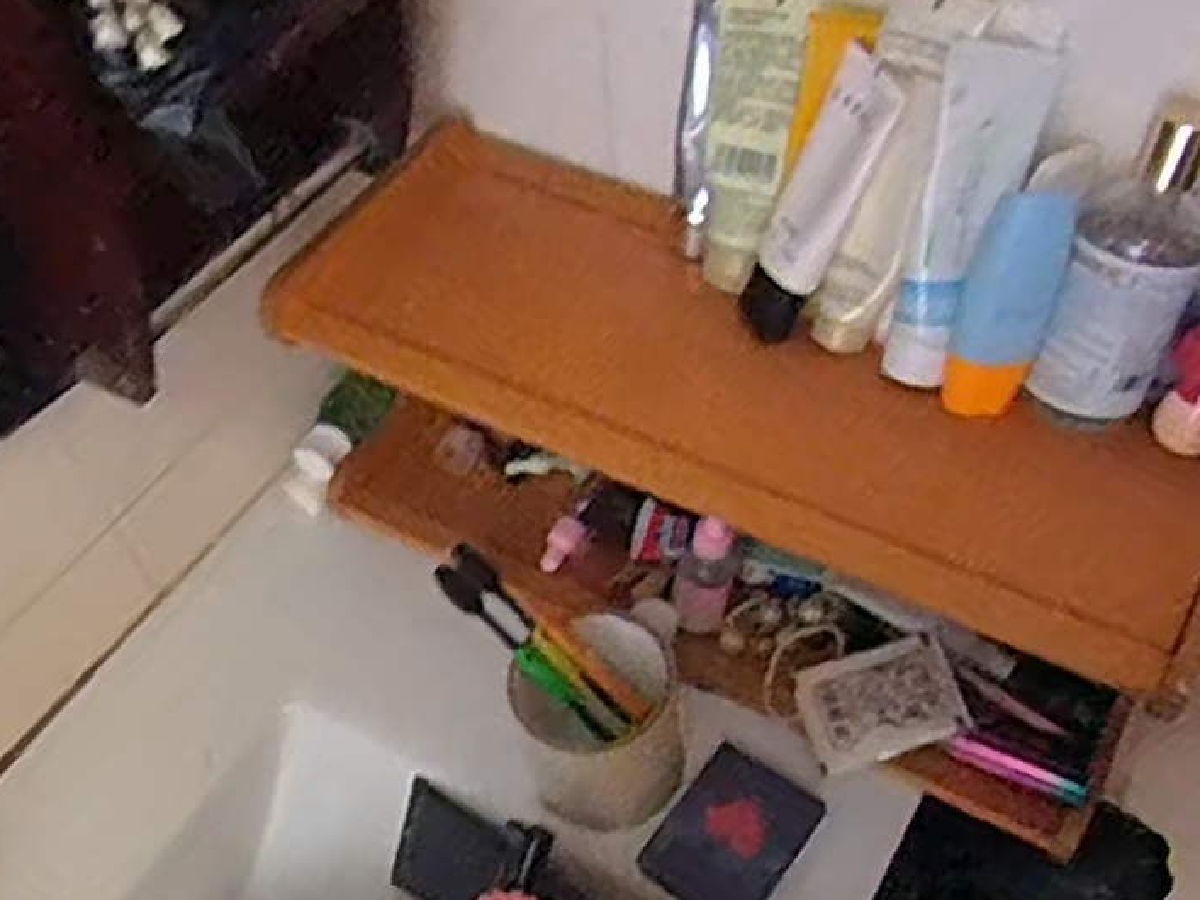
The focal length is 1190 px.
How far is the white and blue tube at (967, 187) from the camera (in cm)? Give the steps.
Edges: (1007, 39), (930, 390)
True size ≈ 16.2 cm
Size in pixels = √((1007 − 930)² + (390 − 39)²) = 359 px
Distance from the camera = focal length × true size / size in pixels = 1190 × 16.2 / 359 = 53.7 cm
